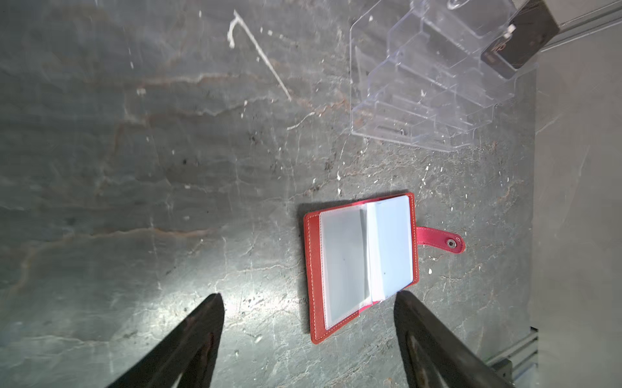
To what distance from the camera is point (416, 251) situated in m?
0.266

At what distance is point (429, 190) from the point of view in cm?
29.8

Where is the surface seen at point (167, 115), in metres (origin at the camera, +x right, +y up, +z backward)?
(-0.091, 0.041, -0.138)

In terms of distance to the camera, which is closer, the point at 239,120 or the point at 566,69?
the point at 239,120

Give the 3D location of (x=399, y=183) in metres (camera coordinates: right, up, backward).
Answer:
(0.107, 0.001, -0.262)

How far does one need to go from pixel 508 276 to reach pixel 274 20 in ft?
1.981

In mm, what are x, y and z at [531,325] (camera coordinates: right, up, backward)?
(542, -326, -533)

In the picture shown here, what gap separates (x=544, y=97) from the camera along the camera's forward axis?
602mm

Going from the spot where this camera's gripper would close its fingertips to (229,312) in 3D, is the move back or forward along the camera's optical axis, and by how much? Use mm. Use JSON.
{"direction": "forward", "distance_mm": 61}

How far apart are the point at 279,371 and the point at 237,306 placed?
0.067m

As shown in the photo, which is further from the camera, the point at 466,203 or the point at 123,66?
the point at 466,203

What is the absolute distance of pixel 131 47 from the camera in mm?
129

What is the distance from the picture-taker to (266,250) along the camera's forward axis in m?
0.170

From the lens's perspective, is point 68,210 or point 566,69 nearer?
point 68,210

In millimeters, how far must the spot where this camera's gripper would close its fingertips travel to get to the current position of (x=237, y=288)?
86

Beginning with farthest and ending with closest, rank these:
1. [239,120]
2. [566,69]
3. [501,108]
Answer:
[566,69]
[501,108]
[239,120]

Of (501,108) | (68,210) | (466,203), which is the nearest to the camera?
(68,210)

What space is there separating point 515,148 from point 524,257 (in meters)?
0.243

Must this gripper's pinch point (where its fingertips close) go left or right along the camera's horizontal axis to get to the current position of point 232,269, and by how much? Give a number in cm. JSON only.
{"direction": "left", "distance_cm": 5.6}

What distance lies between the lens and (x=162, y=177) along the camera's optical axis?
13.6cm

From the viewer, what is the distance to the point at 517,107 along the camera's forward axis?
0.500 metres

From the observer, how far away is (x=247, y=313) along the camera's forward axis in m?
0.162

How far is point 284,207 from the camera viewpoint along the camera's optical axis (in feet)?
0.591

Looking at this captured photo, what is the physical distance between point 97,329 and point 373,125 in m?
0.258

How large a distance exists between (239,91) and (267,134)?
35 millimetres

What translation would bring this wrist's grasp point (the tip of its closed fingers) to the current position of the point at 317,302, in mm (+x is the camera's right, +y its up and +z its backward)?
(6, -42, -88)

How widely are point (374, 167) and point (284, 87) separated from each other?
0.122 meters
